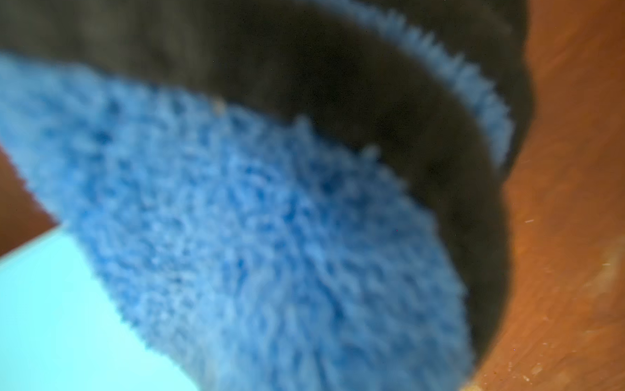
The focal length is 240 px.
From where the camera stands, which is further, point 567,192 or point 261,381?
point 567,192

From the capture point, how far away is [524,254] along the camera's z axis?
18.4 cm

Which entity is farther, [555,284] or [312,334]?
[555,284]

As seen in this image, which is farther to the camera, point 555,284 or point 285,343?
point 555,284

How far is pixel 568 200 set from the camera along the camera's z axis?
17.5cm

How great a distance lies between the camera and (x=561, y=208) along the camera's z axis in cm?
17.6

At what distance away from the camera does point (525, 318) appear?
0.191m

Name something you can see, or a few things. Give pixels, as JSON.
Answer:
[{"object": "blue microfibre cloth", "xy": [256, 244]}]

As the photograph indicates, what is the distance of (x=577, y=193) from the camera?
174 mm

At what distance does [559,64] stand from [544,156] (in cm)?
5.8

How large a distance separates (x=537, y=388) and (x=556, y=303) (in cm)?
7.2

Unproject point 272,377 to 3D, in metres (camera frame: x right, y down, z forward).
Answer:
(-0.007, 0.029, 0.040)

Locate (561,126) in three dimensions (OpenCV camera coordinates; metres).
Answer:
(0.175, -0.045, 0.168)

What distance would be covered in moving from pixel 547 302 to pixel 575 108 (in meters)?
0.136

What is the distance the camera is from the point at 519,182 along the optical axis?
0.177 metres

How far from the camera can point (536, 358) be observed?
19.4 cm

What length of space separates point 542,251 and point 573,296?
42mm

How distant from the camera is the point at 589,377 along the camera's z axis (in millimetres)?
192
